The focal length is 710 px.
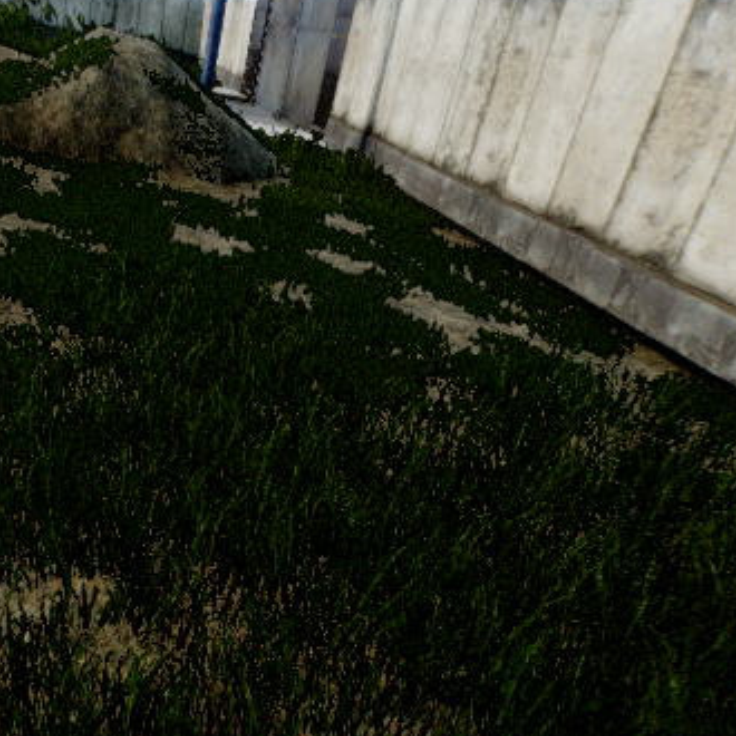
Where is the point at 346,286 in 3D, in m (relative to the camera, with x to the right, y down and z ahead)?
(-0.27, -0.92, 8.05)

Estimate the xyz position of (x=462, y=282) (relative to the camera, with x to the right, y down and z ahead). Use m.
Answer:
(1.15, -1.11, 9.37)

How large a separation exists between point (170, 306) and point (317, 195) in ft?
22.6

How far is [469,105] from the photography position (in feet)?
41.4

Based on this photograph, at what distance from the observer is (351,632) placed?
10.5ft

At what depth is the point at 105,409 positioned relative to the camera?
4031 millimetres

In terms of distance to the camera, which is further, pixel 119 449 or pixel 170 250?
pixel 170 250

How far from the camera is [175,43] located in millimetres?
36782

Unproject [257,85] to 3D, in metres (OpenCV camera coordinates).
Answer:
(-4.22, -10.63, 26.33)

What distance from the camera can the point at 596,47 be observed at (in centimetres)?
994

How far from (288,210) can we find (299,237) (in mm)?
1547

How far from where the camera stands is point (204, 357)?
16.4ft

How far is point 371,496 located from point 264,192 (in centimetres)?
877

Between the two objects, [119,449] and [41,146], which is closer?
[119,449]

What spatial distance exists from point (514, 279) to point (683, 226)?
7.25ft

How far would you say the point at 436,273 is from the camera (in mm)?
9306

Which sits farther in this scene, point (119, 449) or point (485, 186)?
point (485, 186)

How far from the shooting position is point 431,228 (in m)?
12.5

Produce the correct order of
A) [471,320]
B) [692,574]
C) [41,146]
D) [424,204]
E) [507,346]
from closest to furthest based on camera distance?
[692,574], [507,346], [471,320], [41,146], [424,204]

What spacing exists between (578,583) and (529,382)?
8.81ft

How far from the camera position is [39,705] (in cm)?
243

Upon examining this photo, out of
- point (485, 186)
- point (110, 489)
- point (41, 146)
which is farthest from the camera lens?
point (485, 186)

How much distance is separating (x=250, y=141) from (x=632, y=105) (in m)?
6.61
